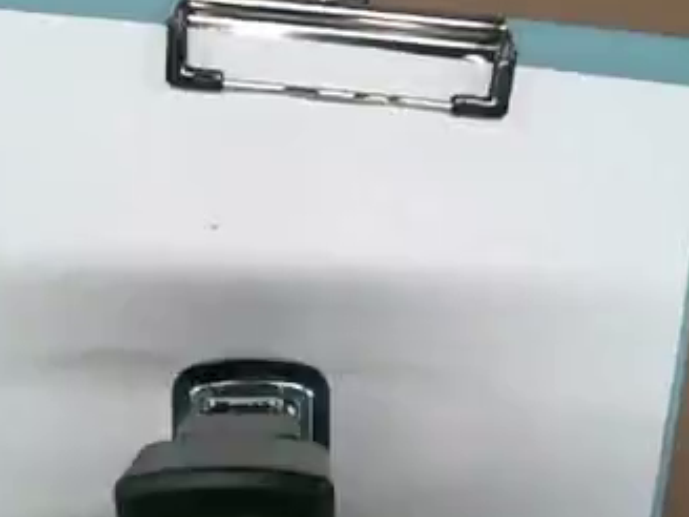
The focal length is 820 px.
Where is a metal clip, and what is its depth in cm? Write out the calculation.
Location: (341, 15)
Edge pixels: (168, 24), (515, 58)
Size in pixels = √((515 − 168)² + (58 − 24)²) = 349 px
Physical size ≈ 9.5 cm
Distance from the camera = focal length × physical size ÷ size in pixels = 820 × 9.5 ÷ 349 = 22.3 cm
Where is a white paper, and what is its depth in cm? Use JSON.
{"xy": [482, 278], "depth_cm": 23.7}
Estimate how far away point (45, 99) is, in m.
0.225
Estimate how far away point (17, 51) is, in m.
0.223
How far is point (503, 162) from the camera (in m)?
0.233
